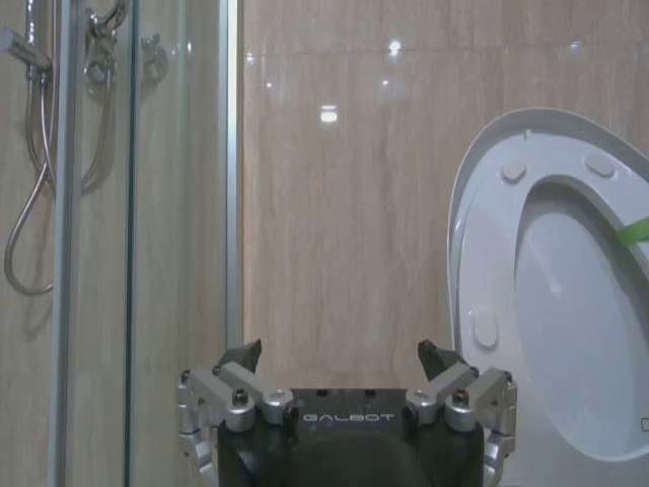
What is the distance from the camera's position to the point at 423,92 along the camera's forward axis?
826 millimetres

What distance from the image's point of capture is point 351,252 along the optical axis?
79.9 centimetres

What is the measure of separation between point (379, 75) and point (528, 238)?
0.480m

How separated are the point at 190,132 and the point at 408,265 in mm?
520

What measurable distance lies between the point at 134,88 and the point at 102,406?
0.303 meters

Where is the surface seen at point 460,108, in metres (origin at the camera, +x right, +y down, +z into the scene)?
(0.336, -0.255, 0.818)

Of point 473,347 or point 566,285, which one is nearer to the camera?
point 473,347

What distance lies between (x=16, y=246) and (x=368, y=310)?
0.839 metres

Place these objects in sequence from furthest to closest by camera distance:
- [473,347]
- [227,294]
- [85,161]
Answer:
[227,294]
[473,347]
[85,161]

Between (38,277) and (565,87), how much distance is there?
1314mm

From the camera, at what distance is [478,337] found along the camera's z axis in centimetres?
44.0

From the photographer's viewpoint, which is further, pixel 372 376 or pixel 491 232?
pixel 372 376

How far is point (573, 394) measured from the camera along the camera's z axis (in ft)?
1.544

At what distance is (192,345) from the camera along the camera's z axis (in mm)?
612

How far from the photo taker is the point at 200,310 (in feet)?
2.132

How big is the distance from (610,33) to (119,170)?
1096 millimetres

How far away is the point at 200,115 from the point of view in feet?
2.188

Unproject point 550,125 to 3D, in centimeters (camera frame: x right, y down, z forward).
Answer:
(39.4, -15.7, 57.4)

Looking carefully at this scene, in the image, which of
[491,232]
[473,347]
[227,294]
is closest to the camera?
[473,347]

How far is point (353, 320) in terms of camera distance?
2.558 ft

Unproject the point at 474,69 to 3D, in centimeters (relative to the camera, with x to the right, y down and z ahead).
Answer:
(37.3, -33.0, 82.5)

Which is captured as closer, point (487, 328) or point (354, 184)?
point (487, 328)

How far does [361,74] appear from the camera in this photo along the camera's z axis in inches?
32.94
